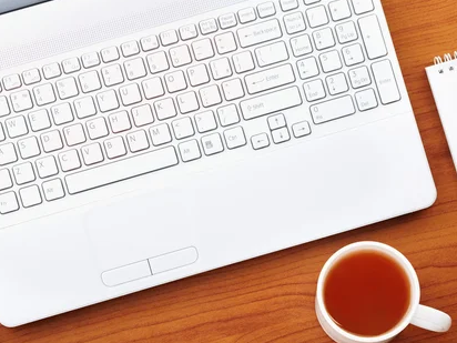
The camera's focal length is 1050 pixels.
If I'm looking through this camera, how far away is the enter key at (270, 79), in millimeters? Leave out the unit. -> 887
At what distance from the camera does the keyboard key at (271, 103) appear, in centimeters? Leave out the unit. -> 88.6
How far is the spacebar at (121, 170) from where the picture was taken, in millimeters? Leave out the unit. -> 887
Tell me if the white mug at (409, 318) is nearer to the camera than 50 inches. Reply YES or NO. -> YES
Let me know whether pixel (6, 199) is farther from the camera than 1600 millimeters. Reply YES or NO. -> NO
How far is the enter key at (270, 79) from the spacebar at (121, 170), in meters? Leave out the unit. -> 0.147
